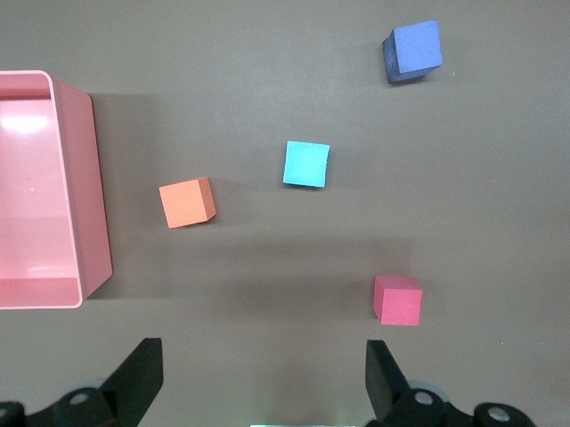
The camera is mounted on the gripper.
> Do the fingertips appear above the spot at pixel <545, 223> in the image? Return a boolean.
False.
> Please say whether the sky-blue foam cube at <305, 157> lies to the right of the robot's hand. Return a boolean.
true
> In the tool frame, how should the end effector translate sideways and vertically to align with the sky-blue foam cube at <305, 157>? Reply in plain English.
The gripper should go 3.5 centimetres to the right and 11.8 centimetres up.
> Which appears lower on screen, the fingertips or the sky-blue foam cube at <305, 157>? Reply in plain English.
In the photo, the fingertips appear lower than the sky-blue foam cube at <305, 157>.
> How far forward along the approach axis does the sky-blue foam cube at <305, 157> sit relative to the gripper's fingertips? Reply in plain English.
The sky-blue foam cube at <305, 157>: 33.9 centimetres.
